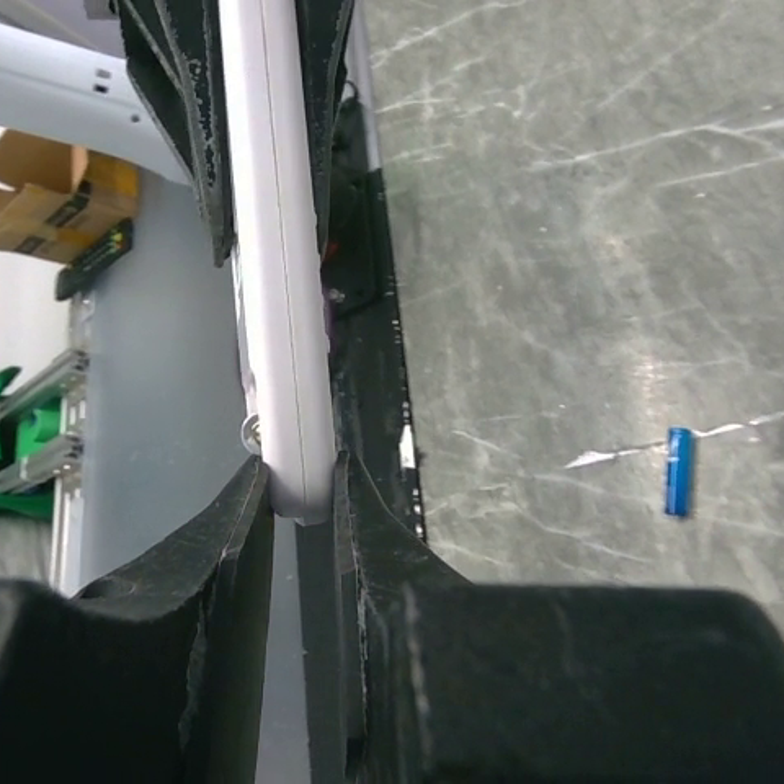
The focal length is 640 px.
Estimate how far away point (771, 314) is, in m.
0.304
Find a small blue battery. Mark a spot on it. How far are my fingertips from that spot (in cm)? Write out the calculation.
Where the fingertips would meet: at (304, 468), depth ≈ 14.9 cm
Small blue battery: at (680, 436), depth ≈ 31.4 cm
Ahead = object depth − fingertip depth = 31.4 − 14.9 = 16.5 cm
Right of the fingertips ≈ 17.9 cm
Down from the fingertips ≈ 0.5 cm
Total distance = √(ahead² + right² + down²) = √(16.5² + 17.9² + 0.5²) = 24.3 cm
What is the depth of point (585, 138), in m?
0.396
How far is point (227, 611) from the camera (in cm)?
7.9
